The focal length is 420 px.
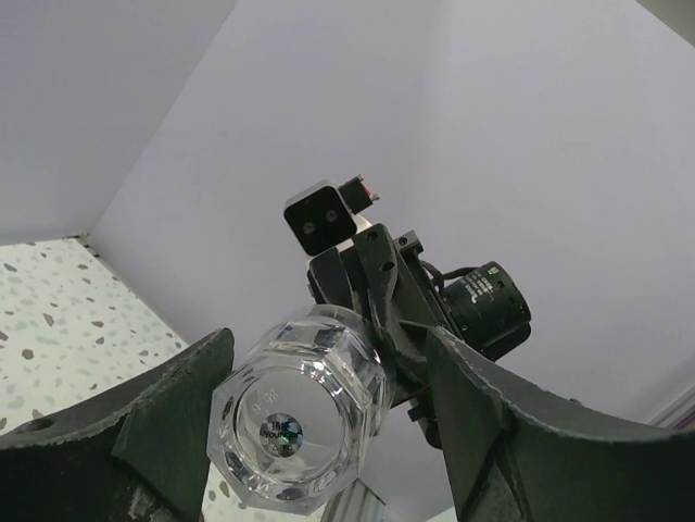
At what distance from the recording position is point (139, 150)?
84.2 centimetres

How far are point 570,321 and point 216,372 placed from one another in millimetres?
706

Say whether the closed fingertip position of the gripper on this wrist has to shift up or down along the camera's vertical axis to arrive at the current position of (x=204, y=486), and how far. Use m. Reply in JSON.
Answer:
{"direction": "down", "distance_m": 0.038}

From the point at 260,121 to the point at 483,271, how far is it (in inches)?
23.82

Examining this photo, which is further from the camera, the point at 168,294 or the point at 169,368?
the point at 168,294

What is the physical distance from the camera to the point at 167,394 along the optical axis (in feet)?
0.305

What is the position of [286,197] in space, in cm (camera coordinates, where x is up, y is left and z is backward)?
(12.6, 12.9, -79.8)

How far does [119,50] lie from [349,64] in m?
0.364

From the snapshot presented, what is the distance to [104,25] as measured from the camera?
59.6 cm

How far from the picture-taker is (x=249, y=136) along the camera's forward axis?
79.9 cm

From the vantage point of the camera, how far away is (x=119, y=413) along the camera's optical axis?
79 mm

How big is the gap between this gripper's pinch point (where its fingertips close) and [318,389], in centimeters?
3.8

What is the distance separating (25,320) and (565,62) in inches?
35.66

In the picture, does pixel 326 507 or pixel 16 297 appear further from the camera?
pixel 326 507

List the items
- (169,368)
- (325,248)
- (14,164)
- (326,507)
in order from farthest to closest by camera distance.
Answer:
(326,507), (14,164), (325,248), (169,368)

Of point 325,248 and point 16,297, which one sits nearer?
point 325,248

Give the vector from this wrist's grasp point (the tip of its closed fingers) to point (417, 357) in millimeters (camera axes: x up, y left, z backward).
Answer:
(-18, -37, -45)

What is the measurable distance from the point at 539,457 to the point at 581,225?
27.97 inches

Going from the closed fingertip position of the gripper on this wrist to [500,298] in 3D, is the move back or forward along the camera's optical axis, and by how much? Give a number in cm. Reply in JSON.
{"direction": "forward", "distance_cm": 15.9}

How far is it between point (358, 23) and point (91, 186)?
0.580 m

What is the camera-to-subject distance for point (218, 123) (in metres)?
0.810

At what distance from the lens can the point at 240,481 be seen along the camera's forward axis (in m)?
0.114

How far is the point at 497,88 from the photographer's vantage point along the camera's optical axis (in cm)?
68.0

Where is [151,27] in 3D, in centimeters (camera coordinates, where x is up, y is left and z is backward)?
(37.4, 32.1, -66.2)

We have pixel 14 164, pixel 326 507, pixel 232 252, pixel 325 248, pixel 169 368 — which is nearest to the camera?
pixel 169 368

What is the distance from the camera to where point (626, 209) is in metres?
0.659

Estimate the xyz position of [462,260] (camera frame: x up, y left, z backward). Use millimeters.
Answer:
(7, -186, -733)
